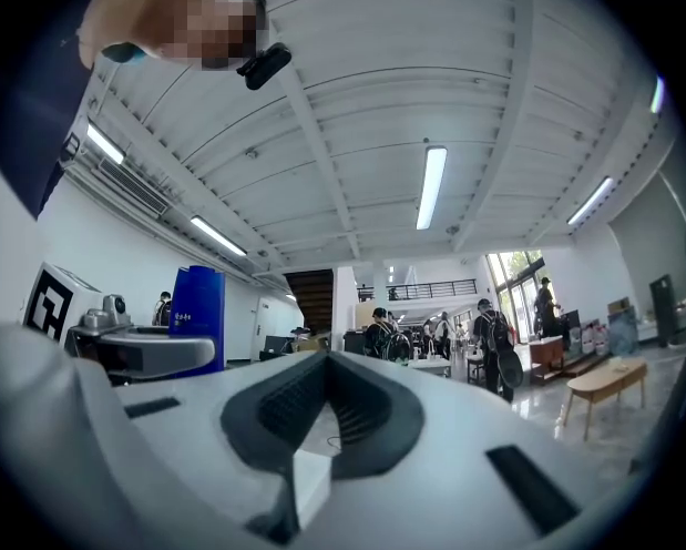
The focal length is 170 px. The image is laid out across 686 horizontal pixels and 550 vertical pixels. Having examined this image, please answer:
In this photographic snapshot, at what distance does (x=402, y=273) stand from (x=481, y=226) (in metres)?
5.420

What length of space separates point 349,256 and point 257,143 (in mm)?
2432

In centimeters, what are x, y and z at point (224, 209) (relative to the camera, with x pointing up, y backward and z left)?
(94.8, -197.6, 169.5)

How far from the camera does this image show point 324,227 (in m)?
2.636

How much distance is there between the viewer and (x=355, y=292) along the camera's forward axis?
527.3 centimetres

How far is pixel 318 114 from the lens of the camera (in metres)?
1.081

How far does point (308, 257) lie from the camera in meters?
3.496

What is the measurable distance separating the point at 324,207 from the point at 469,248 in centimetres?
276.6

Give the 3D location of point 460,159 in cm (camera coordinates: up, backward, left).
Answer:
(123.0, -139.4, -129.1)

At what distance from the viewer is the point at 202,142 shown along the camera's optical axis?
1.094 meters

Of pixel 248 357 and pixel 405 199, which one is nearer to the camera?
pixel 405 199

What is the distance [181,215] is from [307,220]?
7.386ft

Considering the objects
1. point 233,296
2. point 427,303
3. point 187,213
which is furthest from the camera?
point 427,303

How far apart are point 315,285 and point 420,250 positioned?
2.579 meters

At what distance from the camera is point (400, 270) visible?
754.8 centimetres

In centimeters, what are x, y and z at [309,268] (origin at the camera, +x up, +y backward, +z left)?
(13.1, -357.9, 72.2)

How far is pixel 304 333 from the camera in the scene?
3.863 m

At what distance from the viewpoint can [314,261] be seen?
3443 millimetres

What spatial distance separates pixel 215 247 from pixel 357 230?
3.038 meters

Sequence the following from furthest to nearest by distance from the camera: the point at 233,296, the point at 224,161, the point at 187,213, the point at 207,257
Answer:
the point at 233,296 → the point at 207,257 → the point at 187,213 → the point at 224,161

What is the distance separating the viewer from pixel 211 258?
2783 mm

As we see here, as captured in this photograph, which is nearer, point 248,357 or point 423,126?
point 423,126

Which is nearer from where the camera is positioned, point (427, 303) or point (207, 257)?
point (207, 257)
